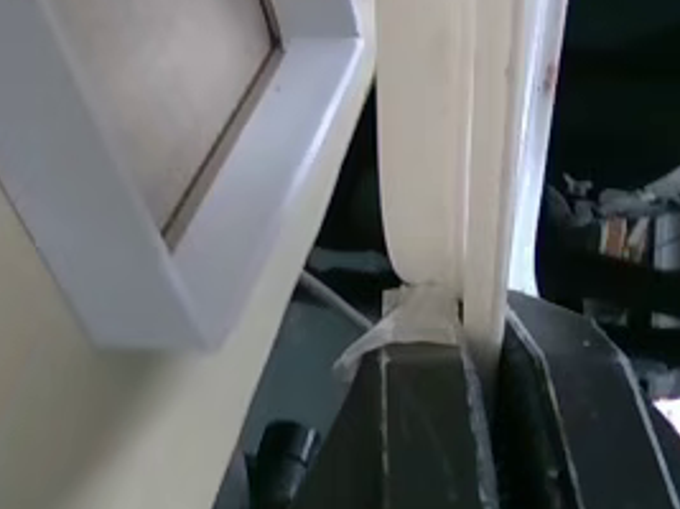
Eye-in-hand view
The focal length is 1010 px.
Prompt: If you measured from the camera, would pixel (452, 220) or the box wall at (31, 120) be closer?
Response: In the depth comparison of pixel (452, 220) and the box wall at (31, 120), the closer one is pixel (452, 220).

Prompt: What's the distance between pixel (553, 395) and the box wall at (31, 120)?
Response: The box wall at (31, 120) lies at a distance from pixel (553, 395) of about 0.089 m.

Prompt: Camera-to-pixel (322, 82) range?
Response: From the lens, pixel (322, 82) is about 0.222 m away.

